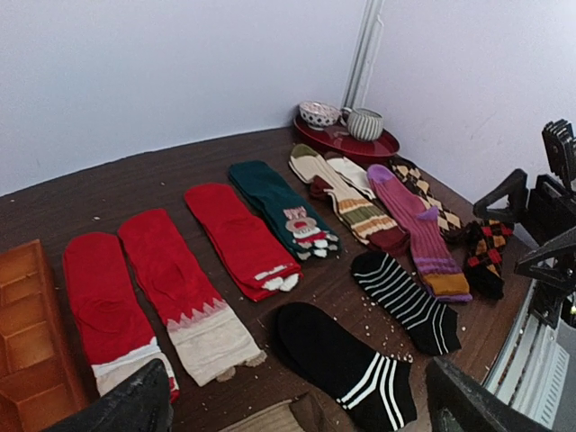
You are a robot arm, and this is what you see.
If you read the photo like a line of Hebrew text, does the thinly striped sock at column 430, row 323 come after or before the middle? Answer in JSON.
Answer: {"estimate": "before"}
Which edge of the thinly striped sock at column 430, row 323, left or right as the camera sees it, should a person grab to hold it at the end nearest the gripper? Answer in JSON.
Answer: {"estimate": "left"}
